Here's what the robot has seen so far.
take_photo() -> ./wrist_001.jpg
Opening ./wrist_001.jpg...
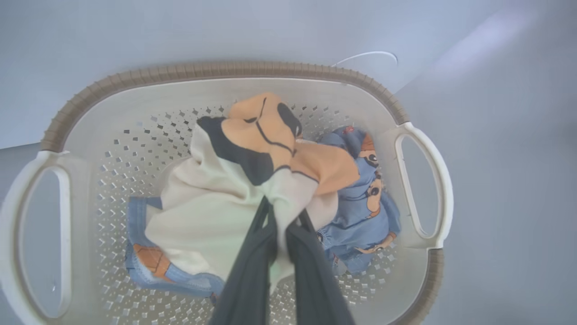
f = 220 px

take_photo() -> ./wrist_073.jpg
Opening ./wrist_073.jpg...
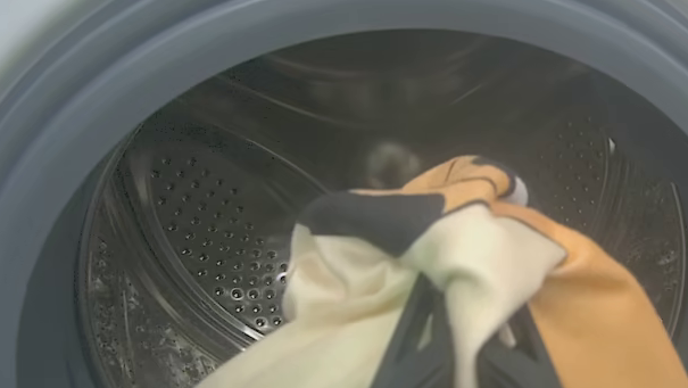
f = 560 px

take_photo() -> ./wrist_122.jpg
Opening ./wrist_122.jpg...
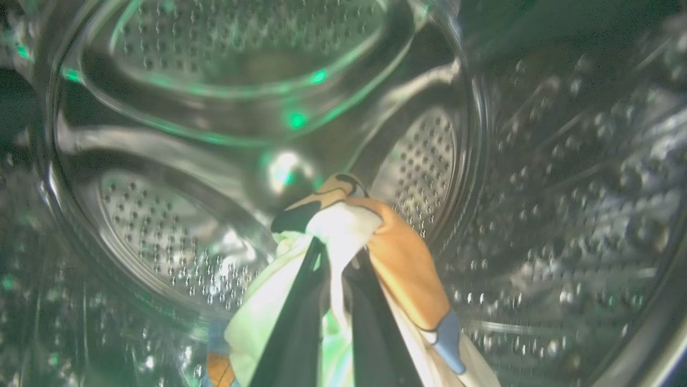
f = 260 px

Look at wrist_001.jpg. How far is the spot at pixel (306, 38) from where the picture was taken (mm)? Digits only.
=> 186
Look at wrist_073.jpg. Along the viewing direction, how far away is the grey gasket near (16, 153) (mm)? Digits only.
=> 177
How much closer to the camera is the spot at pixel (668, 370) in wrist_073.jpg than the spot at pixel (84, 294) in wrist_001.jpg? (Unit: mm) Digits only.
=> 53
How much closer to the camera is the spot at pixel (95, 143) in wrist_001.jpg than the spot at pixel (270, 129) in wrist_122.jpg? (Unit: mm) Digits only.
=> 110
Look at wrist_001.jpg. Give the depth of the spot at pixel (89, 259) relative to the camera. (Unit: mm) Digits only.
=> 160
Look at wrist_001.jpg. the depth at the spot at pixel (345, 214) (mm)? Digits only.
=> 207
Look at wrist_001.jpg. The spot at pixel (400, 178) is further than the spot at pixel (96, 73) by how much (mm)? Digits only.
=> 54
